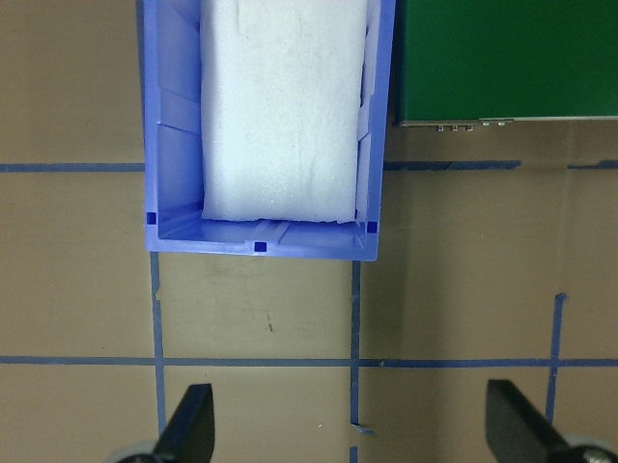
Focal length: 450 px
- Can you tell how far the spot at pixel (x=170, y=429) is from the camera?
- It's roughly 11.7 centimetres from the lens.
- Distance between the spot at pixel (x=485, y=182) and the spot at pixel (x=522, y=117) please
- Close to 9.8 centimetres.
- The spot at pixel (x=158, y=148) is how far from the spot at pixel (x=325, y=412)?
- approx 37.6 centimetres
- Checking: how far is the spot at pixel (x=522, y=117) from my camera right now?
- About 43.0 centimetres.
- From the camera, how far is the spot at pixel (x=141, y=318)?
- 54.7 centimetres, roughly.
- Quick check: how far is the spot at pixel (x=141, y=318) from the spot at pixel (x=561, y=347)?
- Approximately 51.1 centimetres.
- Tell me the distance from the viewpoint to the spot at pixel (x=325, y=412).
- Somewhere near 56.0 centimetres.
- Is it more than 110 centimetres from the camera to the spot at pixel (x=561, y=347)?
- nope
